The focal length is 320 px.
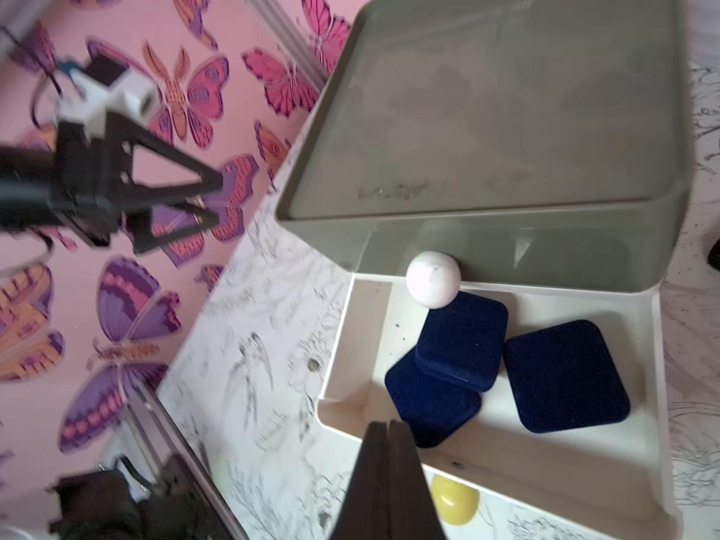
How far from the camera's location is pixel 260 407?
46.4cm

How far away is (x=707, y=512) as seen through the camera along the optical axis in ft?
0.620

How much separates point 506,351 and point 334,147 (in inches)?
6.57

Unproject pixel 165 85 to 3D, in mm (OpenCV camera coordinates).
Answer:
(-346, -312, 605)

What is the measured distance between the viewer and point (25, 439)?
1.921 feet

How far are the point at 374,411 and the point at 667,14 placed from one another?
0.902ft

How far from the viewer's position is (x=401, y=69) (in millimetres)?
201

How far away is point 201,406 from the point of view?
0.543 metres

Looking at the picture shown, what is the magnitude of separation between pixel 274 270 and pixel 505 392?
17.43 inches

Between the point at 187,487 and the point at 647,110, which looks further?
the point at 187,487

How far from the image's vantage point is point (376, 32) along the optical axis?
237 millimetres

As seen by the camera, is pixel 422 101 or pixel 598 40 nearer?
pixel 598 40

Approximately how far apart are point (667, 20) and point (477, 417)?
0.217 m

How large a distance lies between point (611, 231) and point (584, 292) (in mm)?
61

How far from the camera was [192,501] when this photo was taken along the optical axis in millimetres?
450

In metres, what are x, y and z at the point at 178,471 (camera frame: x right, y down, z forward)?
(-0.258, 0.270, 0.498)

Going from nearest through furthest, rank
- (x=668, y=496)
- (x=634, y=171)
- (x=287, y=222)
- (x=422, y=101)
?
(x=634, y=171) → (x=668, y=496) → (x=422, y=101) → (x=287, y=222)

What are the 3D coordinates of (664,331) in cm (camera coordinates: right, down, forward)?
(24.1, 4.5, 23.2)

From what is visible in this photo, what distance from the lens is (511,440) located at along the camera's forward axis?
202 mm

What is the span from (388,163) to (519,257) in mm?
83

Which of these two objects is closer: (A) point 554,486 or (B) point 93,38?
(A) point 554,486

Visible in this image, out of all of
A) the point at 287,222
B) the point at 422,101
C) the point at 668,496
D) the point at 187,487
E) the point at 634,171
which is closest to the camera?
the point at 634,171

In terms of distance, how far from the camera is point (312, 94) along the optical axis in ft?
2.620
